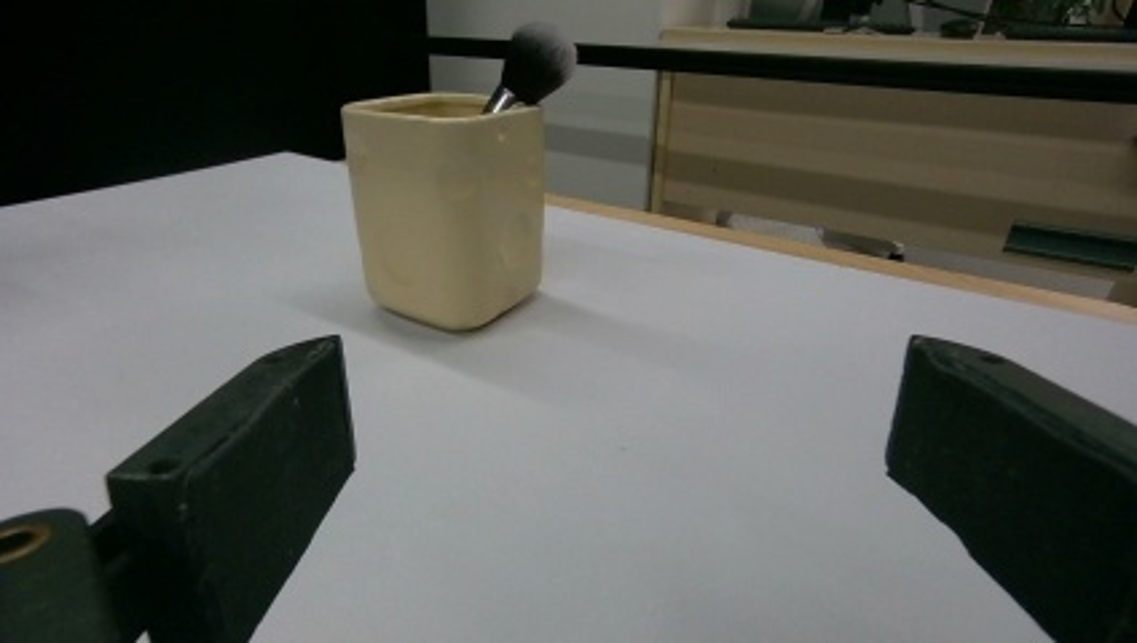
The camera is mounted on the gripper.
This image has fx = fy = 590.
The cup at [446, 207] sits 269mm from the camera.
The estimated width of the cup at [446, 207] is 97mm.
